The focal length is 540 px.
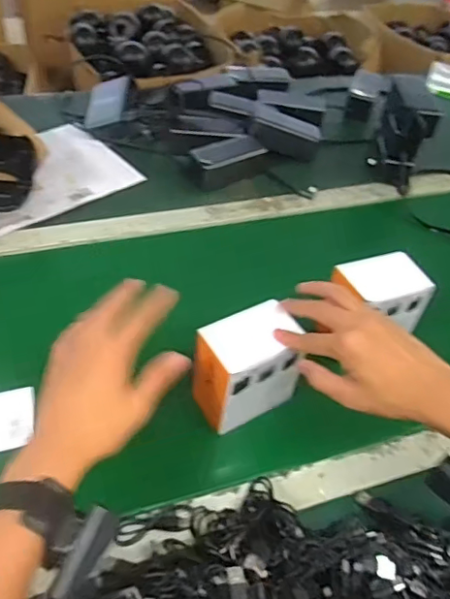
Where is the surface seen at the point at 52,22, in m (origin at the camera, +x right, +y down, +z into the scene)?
(-0.720, -1.161, 2.196)

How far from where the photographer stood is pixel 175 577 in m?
0.458

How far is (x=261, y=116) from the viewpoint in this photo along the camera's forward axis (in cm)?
95.2

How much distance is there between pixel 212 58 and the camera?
6.388 feet

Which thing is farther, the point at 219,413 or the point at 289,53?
the point at 289,53

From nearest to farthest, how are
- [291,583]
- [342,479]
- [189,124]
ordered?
[291,583] → [342,479] → [189,124]

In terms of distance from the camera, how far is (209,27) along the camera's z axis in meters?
2.057

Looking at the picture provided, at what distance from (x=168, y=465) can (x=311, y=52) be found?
5.902 ft

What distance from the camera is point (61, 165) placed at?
85.5cm

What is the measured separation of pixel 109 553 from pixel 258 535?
0.130 m

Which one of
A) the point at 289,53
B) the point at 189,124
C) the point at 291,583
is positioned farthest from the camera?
the point at 289,53

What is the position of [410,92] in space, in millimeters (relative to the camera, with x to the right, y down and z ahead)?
(309, -346, 895)

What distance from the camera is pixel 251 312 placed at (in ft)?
1.901

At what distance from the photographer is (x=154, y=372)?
47.2cm

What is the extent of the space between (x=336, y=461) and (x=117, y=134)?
0.651 metres

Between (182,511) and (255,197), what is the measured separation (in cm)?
52.5

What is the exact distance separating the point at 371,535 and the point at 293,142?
2.229 feet

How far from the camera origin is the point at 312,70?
6.424ft

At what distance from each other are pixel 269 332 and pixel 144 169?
1.446 ft

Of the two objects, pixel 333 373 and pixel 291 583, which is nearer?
pixel 291 583

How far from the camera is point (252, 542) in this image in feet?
1.589

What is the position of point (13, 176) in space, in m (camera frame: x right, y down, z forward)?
(-0.291, -0.170, 0.732)

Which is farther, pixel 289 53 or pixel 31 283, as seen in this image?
pixel 289 53
